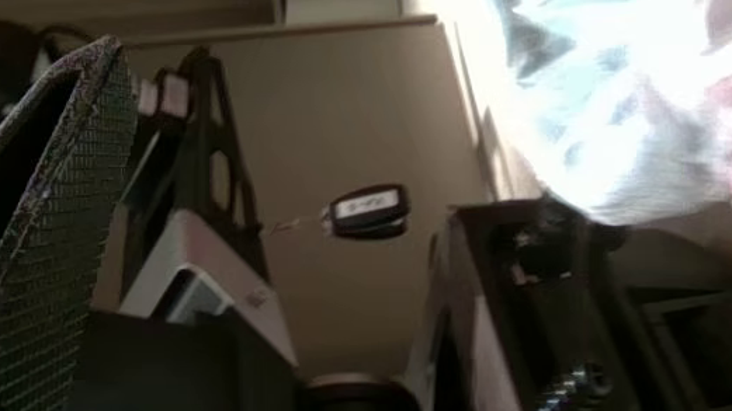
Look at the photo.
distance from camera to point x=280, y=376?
about 0.528 meters

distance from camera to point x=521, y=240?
about 0.523 meters

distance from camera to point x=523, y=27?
about 0.290 meters

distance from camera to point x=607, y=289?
about 0.506 meters

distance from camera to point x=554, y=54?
about 0.281 meters

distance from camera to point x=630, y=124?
about 0.220 meters

